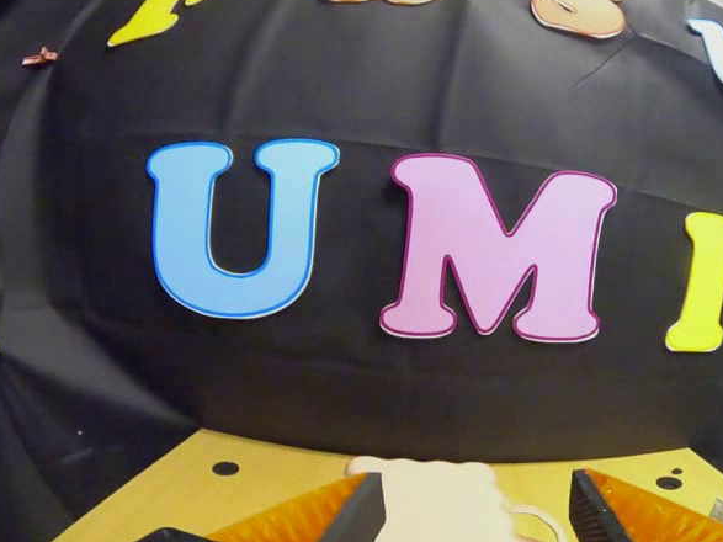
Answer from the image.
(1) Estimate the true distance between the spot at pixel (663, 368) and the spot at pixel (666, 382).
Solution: 3.8 centimetres
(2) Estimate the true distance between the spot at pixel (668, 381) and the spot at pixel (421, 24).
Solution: 90.8 centimetres
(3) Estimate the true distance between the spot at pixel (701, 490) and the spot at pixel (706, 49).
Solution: 111.7 centimetres
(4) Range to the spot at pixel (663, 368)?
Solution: 55.9 centimetres
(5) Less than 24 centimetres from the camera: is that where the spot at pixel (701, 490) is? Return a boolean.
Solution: false
